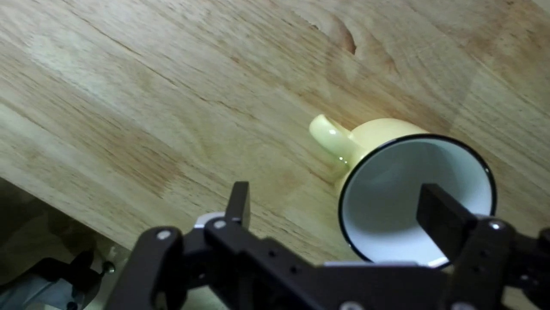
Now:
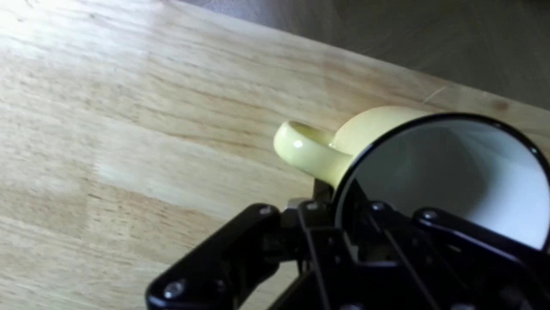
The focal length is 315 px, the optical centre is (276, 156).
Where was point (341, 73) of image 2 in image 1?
out of view
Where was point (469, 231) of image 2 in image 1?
on the gripper
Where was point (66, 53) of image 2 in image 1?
out of view
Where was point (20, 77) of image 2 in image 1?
out of view
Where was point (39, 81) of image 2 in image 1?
out of view
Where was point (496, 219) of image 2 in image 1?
out of view
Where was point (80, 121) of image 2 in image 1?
out of view
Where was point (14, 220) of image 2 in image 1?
out of view
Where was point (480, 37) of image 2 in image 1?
out of view
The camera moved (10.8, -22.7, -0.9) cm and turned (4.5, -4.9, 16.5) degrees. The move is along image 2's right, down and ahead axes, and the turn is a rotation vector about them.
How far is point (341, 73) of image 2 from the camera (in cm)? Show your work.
Match in image 1: out of view, so can't triangulate
Estimated depth ~ 20.7 cm
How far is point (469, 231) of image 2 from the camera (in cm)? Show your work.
Match in image 1: it moves with the camera, so can't triangulate
Estimated depth ~ 11.0 cm
